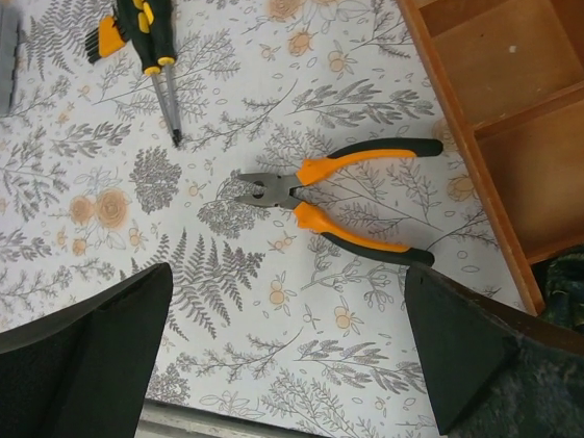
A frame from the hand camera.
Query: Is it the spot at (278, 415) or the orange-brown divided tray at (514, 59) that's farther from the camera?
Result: the spot at (278, 415)
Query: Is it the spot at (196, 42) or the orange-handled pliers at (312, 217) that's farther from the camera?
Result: the spot at (196, 42)
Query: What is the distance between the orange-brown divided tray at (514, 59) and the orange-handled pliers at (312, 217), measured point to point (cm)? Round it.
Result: 18 cm
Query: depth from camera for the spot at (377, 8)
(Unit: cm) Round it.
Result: 31 cm
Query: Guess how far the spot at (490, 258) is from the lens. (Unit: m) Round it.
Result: 0.28 m
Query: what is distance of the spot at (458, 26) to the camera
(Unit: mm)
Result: 287 mm
